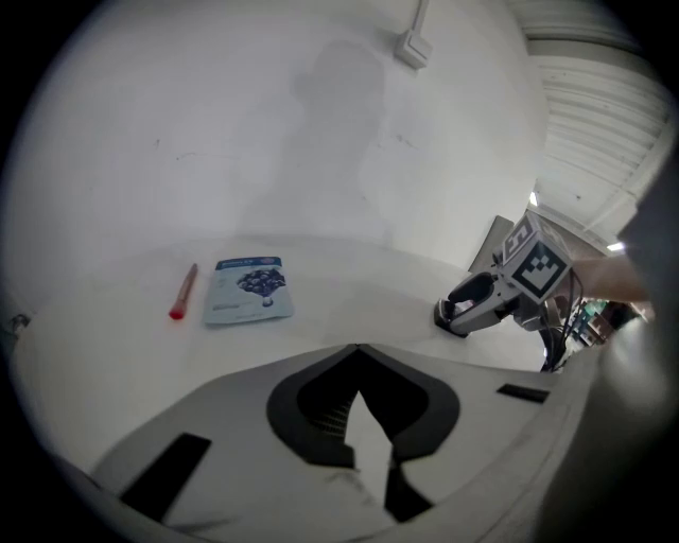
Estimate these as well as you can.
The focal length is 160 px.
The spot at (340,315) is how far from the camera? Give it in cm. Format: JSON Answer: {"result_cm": 22.2}
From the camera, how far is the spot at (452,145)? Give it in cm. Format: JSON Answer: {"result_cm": 40.9}
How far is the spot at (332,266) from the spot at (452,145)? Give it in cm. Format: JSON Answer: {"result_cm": 58.1}
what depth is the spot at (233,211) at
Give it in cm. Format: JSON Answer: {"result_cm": 30.0}
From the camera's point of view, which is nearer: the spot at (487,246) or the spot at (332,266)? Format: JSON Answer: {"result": "spot at (332,266)"}
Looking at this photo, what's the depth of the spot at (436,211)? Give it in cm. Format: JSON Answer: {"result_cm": 53.4}
